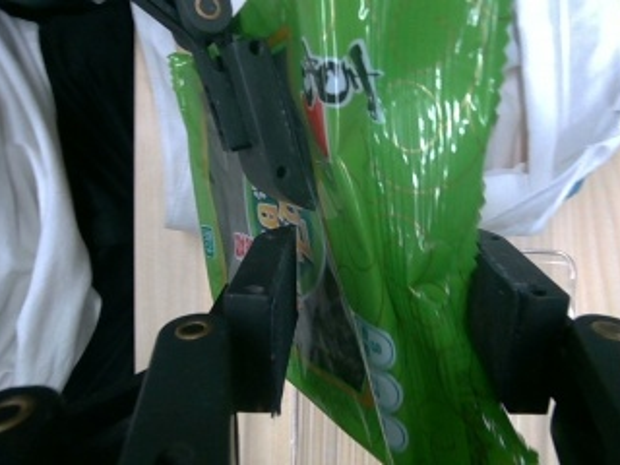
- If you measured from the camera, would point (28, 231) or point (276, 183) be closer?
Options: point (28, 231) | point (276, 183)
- point (276, 183)
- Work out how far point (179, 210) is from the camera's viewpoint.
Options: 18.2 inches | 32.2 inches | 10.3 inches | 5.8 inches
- 10.3 inches
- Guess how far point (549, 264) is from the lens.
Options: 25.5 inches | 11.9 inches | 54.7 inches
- 11.9 inches
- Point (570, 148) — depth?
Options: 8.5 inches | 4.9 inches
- 8.5 inches
